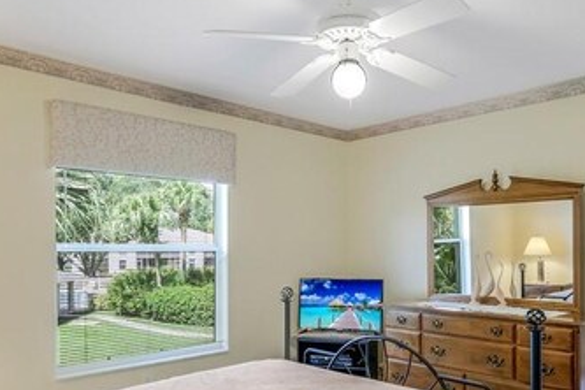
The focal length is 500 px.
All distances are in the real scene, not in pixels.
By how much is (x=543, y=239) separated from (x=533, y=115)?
93 cm

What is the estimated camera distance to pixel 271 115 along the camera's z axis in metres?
4.42

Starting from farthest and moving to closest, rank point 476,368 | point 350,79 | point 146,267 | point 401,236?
point 401,236 > point 146,267 > point 476,368 > point 350,79

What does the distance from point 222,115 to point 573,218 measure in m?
2.75

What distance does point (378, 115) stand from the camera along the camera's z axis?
4443 mm

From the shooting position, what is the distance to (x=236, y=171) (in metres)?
4.17

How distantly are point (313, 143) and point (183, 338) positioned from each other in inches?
82.5

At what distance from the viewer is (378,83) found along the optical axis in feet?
11.8

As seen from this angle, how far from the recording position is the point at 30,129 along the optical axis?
3.30m

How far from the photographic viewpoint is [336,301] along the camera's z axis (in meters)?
4.25

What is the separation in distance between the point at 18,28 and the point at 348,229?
120 inches

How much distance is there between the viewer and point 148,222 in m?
3.81

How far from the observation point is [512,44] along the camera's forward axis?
2.85 m

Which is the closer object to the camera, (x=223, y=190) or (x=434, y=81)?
(x=434, y=81)

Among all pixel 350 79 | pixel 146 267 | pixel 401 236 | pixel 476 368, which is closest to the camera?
pixel 350 79

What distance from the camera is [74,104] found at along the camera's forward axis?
3422 millimetres

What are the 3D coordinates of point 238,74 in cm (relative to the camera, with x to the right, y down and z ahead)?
(-34, -78, 353)

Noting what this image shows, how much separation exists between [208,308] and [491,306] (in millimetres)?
2235

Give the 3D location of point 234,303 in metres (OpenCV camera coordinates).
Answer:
(-0.46, 0.89, 4.05)

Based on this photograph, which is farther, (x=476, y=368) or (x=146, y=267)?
(x=146, y=267)

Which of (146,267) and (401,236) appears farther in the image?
(401,236)

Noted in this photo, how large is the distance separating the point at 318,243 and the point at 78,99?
2.27 meters

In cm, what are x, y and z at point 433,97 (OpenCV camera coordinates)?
(110, -74, 389)
